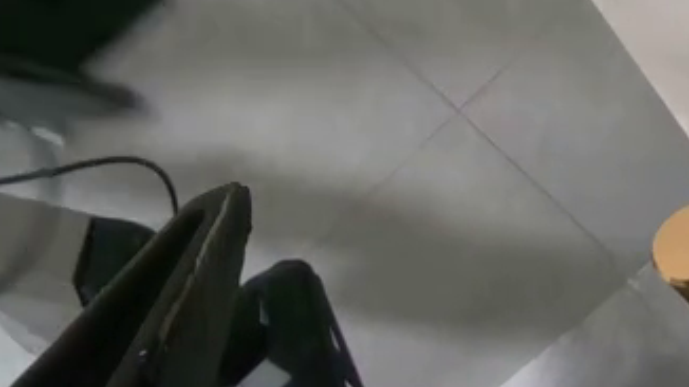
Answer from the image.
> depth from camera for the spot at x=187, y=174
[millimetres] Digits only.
693
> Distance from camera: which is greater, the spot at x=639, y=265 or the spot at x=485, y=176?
spot at x=639, y=265
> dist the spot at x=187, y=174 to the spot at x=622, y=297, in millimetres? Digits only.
557
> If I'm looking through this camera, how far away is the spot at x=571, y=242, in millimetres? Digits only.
800
